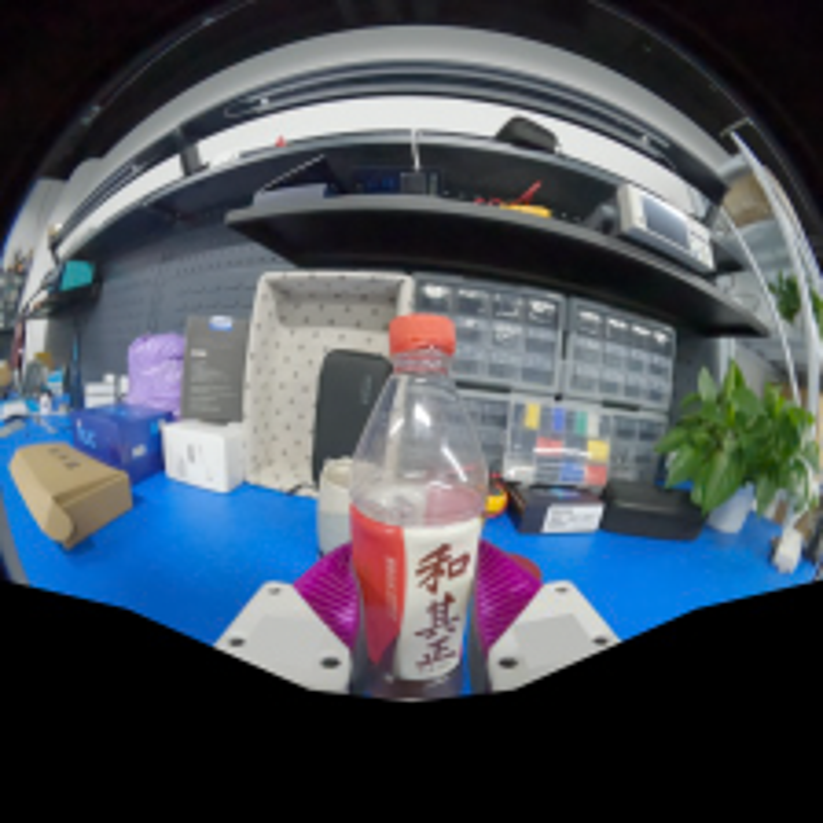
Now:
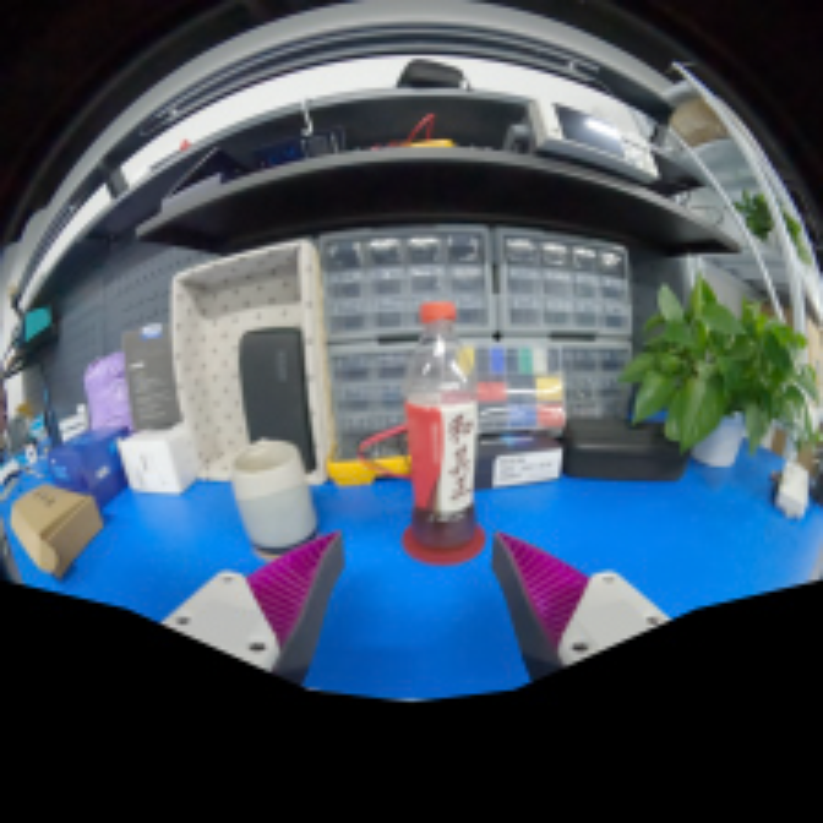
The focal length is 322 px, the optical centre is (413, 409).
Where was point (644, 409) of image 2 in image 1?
[676, 477]
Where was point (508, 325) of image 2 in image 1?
[569, 388]
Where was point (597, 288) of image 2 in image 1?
[646, 364]
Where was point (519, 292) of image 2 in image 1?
[583, 359]
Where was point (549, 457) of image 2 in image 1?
[592, 511]
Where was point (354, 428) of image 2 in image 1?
hidden
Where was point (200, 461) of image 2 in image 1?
[252, 464]
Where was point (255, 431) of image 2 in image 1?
[321, 448]
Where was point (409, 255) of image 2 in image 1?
[493, 309]
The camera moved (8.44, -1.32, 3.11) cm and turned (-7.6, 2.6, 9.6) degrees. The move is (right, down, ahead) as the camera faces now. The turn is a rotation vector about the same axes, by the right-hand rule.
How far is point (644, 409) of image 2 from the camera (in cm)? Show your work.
Same point in image 1: (676, 477)
Lens distortion: too large to triangulate
Depth by eye ≈ 36.0 cm
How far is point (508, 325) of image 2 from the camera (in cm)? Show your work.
Same point in image 1: (569, 388)
Lens distortion: too large to triangulate
Depth by eye ≈ 49.7 cm
